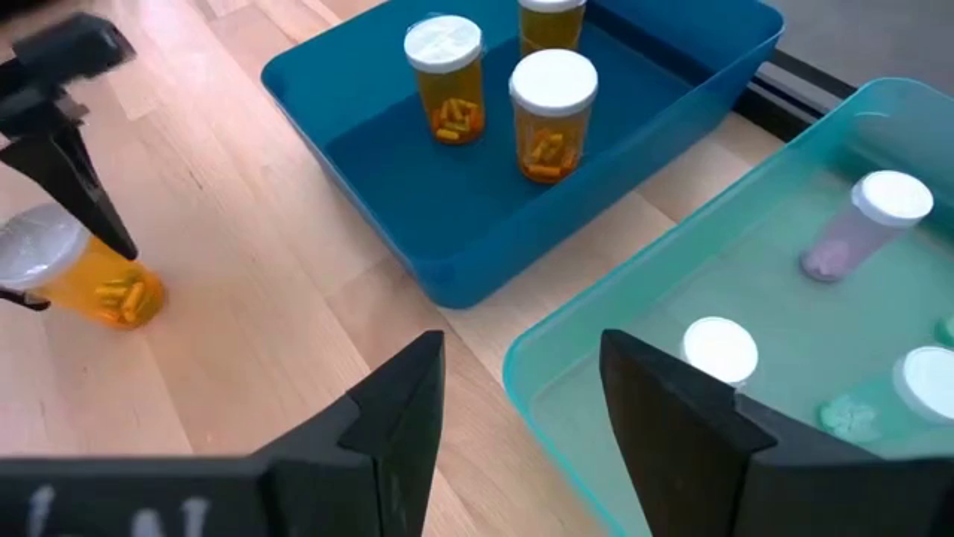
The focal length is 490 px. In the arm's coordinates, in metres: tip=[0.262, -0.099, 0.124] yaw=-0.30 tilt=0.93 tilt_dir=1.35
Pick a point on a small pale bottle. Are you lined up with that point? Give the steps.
Small pale bottle: pixel (896, 404)
Spot straight below the gripper: (528, 467)
Offset right in the picture ≈ 0.141 m
Offset up in the picture ≈ 0.012 m
Picture right, in the arm's axes = (cos(yaw), sin(yaw)) = (cos(-0.30), sin(-0.30)) = (0.955, -0.296)
Picture up, in the arm's axes = (-sin(yaw), cos(yaw)) = (0.296, 0.955)
Move = offset right × picture right + offset up × picture up = 0.141 × (0.955, -0.296) + 0.012 × (0.296, 0.955) = (0.138, -0.030) m
Goal = tip + move = (0.262, -0.099) + (0.138, -0.030) = (0.400, -0.129) m
Length of the move = √(0.138² + (-0.030)²) = 0.141 m
Lined up (within 0.02 m)? 0.141 ≥ 0.02, so no
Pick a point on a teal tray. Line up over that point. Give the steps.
Teal tray: pixel (832, 330)
Spot straight below the gripper: (528, 467)
Offset right in the picture ≈ 0.157 m
Offset up in the picture ≈ 0.063 m
Picture right, in the arm's axes = (cos(yaw), sin(yaw)) = (cos(-0.30), sin(-0.30)) = (0.955, -0.296)
Picture up, in the arm's axes = (-sin(yaw), cos(yaw)) = (0.296, 0.955)
Move = offset right × picture right + offset up × picture up = 0.157 × (0.955, -0.296) + 0.063 × (0.296, 0.955) = (0.169, 0.014) m
Goal = tip + move = (0.262, -0.099) + (0.169, 0.014) = (0.431, -0.085) m
Length of the move = √(0.169² + 0.014²) = 0.170 m
Lined up to begin with (within 0.02 m)? 0.170 ≥ 0.02, so no
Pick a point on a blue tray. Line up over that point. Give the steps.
Blue tray: pixel (462, 217)
Spot straight below the gripper: (528, 467)
Offset right in the picture ≈ -0.033 m
Offset up in the picture ≈ 0.145 m
Picture right, in the arm's axes = (cos(yaw), sin(yaw)) = (cos(-0.30), sin(-0.30)) = (0.955, -0.296)
Picture up, in the arm's axes = (-sin(yaw), cos(yaw)) = (0.296, 0.955)
Move = offset right × picture right + offset up × picture up = -0.033 × (0.955, -0.296) + 0.145 × (0.296, 0.955) = (0.011, 0.148) m
Goal = tip + move = (0.262, -0.099) + (0.011, 0.148) = (0.273, 0.049) m
Length of the move = √(0.011² + 0.148²) = 0.148 m
Lined up to begin with (within 0.02 m)? 0.148 ≥ 0.02, so no
